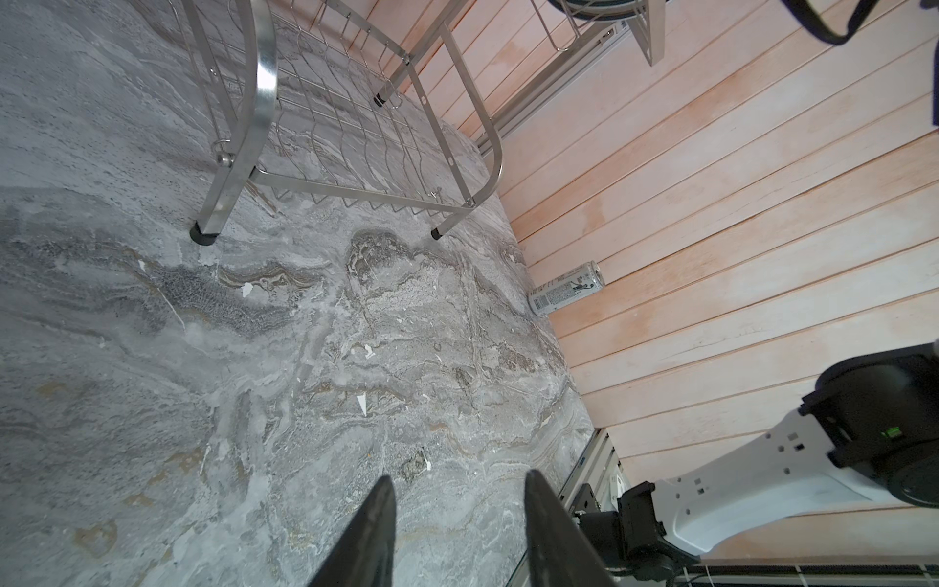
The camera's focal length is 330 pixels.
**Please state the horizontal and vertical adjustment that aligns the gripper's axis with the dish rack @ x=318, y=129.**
Move the gripper 0.168 meters left and 0.085 meters up.

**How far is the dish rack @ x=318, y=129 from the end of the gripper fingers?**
0.433 meters, roughly.

